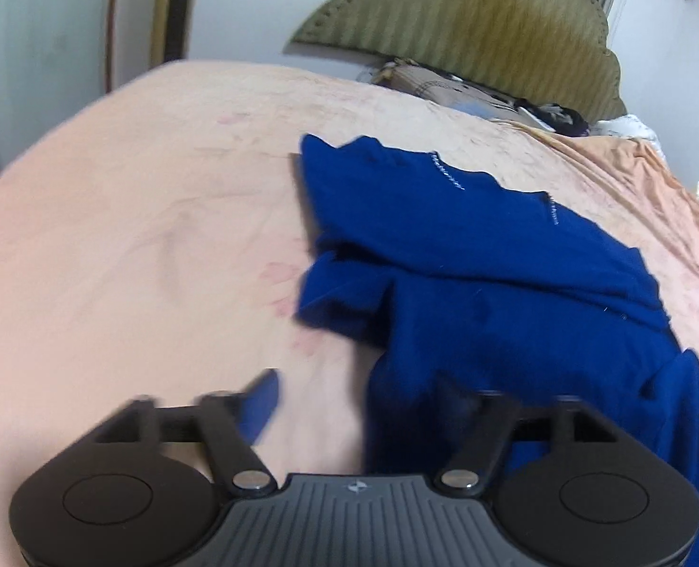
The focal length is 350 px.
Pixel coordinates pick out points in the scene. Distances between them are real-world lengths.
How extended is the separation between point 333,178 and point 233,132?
14.3cm

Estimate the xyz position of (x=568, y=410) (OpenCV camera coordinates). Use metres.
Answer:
(0.060, 0.034, 0.079)

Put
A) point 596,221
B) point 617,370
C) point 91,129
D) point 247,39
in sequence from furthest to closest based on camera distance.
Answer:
1. point 247,39
2. point 596,221
3. point 91,129
4. point 617,370

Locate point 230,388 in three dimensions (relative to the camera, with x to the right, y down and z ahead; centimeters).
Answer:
(-5.5, 4.8, 15.2)

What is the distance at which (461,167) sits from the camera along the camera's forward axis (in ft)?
1.340

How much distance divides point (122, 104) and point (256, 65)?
1.042ft

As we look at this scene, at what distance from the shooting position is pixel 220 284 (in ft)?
0.635

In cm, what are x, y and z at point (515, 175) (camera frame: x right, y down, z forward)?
(23.6, -15.6, 45.4)

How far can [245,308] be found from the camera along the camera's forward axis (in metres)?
0.186

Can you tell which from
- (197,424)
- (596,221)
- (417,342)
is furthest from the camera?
(596,221)

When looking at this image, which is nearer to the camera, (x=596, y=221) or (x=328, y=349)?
(x=328, y=349)

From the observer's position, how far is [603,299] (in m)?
0.277

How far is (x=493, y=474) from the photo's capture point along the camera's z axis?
0.060m

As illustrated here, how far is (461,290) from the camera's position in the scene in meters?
0.237

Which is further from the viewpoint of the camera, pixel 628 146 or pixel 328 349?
pixel 628 146

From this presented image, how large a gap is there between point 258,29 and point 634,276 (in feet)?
4.465

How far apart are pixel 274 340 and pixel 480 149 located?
45.9 centimetres

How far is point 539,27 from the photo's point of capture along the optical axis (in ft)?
3.689

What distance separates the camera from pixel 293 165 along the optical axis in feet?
1.015

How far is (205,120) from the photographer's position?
34.3cm

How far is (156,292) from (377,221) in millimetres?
155

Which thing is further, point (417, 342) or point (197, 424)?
point (417, 342)

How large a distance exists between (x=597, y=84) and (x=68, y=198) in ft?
7.254
